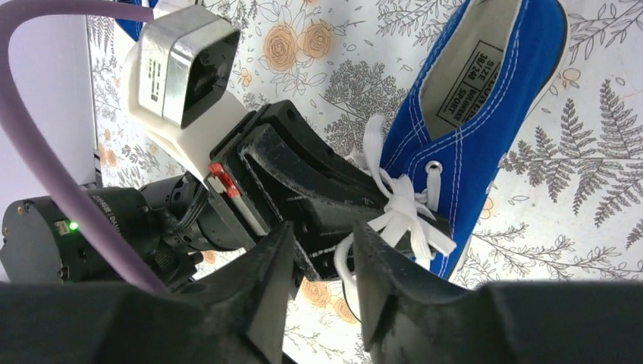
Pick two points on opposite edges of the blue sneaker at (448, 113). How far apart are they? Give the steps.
True span ≈ 5.9 cm
Opposite edges: (408, 93), (510, 144)
Apparent span = √((510 - 408)² + (144 - 93)²) = 114 px
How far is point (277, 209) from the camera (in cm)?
17.2
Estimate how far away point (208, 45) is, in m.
0.129
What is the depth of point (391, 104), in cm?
24.8
